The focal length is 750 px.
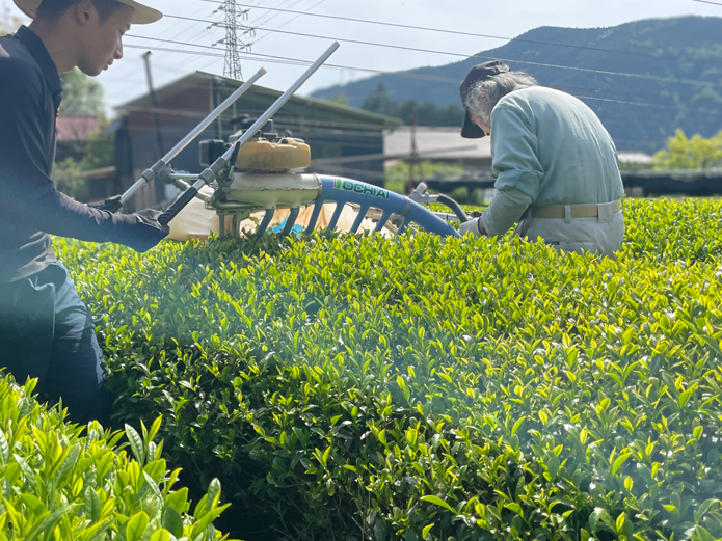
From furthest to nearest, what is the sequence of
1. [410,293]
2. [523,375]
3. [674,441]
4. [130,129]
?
[130,129] → [410,293] → [523,375] → [674,441]

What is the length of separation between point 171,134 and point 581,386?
85.1ft

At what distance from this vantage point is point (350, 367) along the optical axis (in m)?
2.52

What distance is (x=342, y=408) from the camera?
8.14 feet

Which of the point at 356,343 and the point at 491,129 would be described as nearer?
the point at 356,343

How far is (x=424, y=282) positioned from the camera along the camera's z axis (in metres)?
3.16

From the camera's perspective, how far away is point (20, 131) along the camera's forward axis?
3.05 meters

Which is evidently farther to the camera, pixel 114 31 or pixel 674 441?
pixel 114 31

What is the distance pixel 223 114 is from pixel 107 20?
91.4 inches

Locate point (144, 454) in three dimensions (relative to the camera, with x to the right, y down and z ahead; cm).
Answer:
(-56, 48, 195)

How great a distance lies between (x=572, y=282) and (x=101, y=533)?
221cm

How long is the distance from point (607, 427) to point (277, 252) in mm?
2396

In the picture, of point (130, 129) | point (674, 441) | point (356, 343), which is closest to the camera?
point (674, 441)

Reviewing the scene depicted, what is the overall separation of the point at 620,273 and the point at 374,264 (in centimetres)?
109

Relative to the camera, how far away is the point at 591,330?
7.96 ft

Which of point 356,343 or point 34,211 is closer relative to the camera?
point 356,343

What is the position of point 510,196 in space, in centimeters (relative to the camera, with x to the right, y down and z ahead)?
(85, -42, 427)

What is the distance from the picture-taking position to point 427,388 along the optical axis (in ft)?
7.44

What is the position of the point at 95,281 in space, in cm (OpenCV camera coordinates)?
(-155, 7, 432)

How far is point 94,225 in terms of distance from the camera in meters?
3.26

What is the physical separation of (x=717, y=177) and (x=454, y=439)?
34.6 meters

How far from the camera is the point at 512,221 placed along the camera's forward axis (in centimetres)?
439

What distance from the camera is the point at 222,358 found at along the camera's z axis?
120 inches
